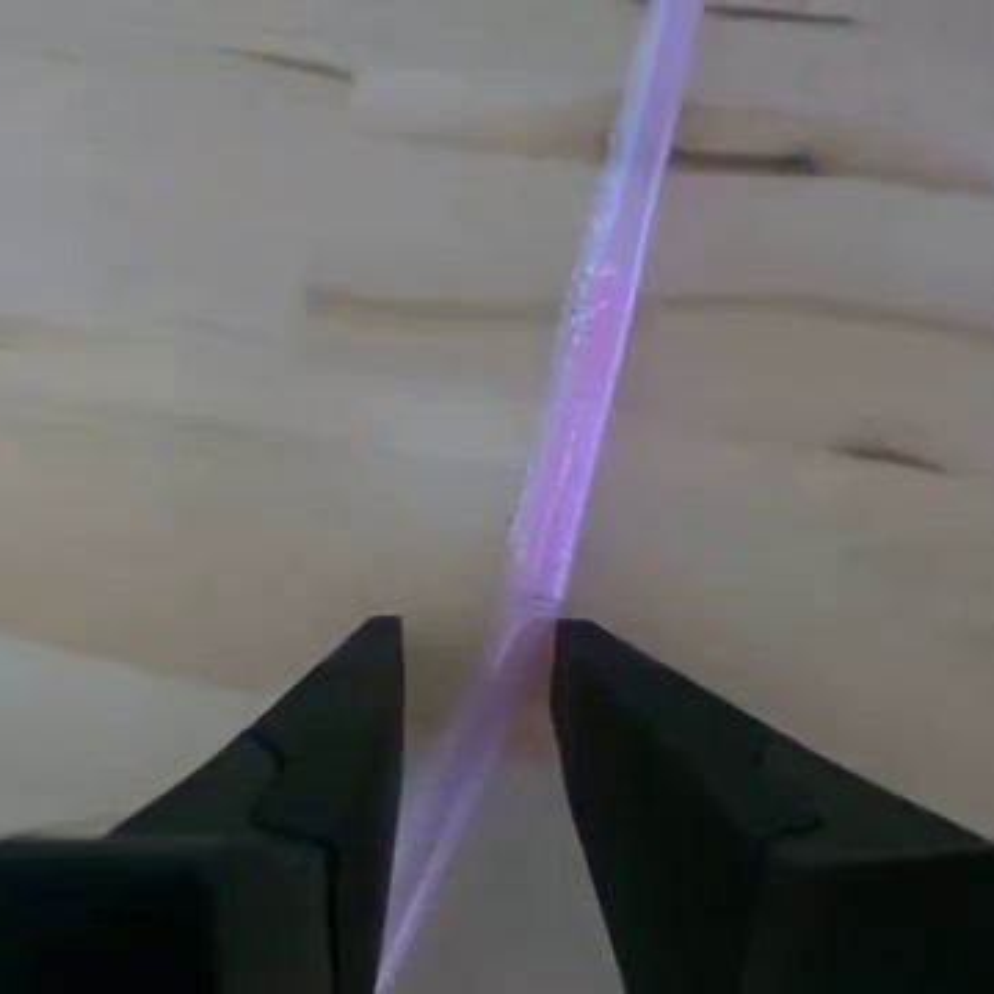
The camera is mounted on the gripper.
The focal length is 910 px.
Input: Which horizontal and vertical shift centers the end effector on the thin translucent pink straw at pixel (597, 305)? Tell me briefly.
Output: About 0.009 m right and 0.043 m up.
